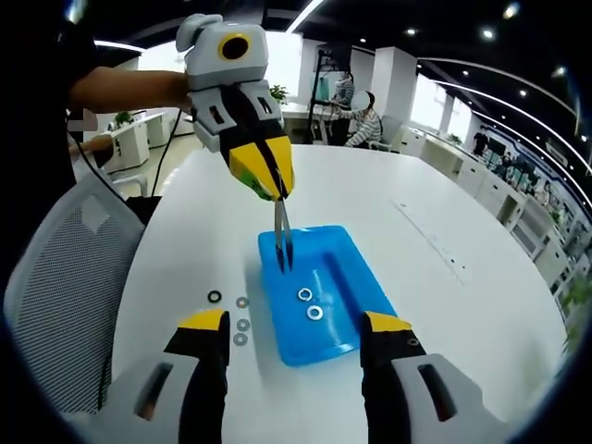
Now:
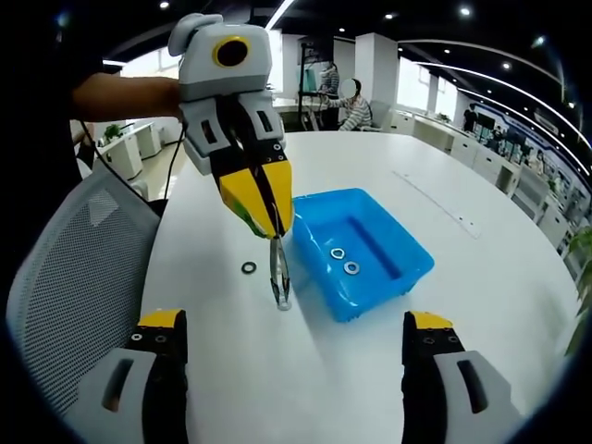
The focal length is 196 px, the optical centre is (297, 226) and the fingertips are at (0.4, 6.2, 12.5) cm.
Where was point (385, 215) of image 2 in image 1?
[360, 263]
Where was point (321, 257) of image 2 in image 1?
[286, 296]
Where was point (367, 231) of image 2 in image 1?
[342, 272]
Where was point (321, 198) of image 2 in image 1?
[300, 233]
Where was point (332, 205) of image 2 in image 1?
[310, 241]
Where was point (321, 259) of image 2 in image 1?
[285, 298]
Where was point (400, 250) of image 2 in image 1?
[368, 302]
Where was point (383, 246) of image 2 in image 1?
[354, 292]
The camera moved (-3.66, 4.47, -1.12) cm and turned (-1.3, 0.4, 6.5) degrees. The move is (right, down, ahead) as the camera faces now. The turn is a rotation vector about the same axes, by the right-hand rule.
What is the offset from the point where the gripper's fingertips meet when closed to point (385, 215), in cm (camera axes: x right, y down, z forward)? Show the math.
Match in image 1: (360, 263)
Lens distortion: small
Corrected for the turn = (360, 263) rotated by (1.3, -0.4, -6.5) degrees = (362, 251)
Parallax in y = 251 - 215 = 36 px
Pixels from centre = 251 - 226 = 25 px
Depth = (focal length · move down - pixels from centre · move ahead) / parallax = (196 · 4.47 - 25 · (-1.12)) / 36 = (876.12 - (-28)) / 36 = 904.12 / 36 = 25.1 cm
Right of the camera ≈ 12.1 cm
Down from the camera ≈ -1.4 cm
From the fingertips = (right, down, depth) - fingertips = (12.1, -1.4, 25.1) - (0.4, 6.2, 12.5) = (11.7, -7.6, 12.6) cm
Would closing now pinch that exact spot? no
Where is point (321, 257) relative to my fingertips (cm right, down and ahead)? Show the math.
Match in image 1: (286, 296)
Lens distortion: too large to triangulate
Depth by eye ≈ 18.8 cm
Right of the camera = (x - centre x) · depth / focal length = (321 - 297) · 18.8 / 196 = 2.3 cm
Down from the camera = (y - centre y) · depth / focal length = (257 - 226) · 18.8 / 196 = 3.0 cm
From the fingertips = (right, down, depth) - fingertips = (2.3, 3.0, 18.8) - (0.4, 6.2, 12.5) = (1.9, -3.2, 6.3) cm
Would closing now pinch that exact spot? no
